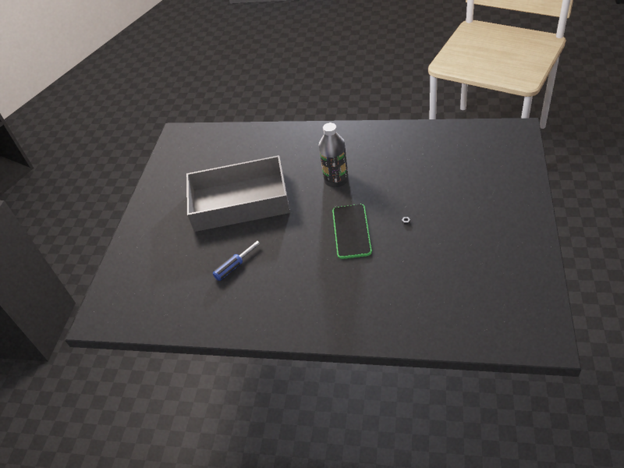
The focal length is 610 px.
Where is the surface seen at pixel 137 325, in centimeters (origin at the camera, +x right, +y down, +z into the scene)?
(-37.2, 19.5, 130.7)

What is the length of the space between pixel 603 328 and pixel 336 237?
3.973ft

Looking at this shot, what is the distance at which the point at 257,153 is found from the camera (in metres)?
1.64

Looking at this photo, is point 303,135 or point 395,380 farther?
point 395,380

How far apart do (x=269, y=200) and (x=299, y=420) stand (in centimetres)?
89.4

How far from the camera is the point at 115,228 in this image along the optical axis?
107.06 inches

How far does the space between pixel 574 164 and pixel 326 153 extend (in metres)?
1.62

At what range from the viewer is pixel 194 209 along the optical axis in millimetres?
1521

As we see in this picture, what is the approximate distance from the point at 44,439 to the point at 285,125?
4.420 ft

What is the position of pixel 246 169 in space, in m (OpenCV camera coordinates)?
(-0.166, -0.162, 1.544)

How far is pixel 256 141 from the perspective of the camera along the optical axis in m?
1.68

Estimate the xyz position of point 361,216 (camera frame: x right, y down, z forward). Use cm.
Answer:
(11.5, -4.1, 142.8)

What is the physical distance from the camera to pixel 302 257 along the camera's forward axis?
1379mm

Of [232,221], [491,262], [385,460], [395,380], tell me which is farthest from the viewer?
[395,380]

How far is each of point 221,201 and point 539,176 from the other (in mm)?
772

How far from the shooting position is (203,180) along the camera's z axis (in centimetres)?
154.9

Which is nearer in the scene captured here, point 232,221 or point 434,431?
point 232,221

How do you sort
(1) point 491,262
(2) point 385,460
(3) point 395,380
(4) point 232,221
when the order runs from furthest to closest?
1. (3) point 395,380
2. (2) point 385,460
3. (4) point 232,221
4. (1) point 491,262

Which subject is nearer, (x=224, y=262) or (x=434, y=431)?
(x=224, y=262)

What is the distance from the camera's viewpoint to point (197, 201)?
1539 mm

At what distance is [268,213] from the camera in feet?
4.81

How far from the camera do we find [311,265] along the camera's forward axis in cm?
135.9

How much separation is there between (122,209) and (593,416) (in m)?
2.07
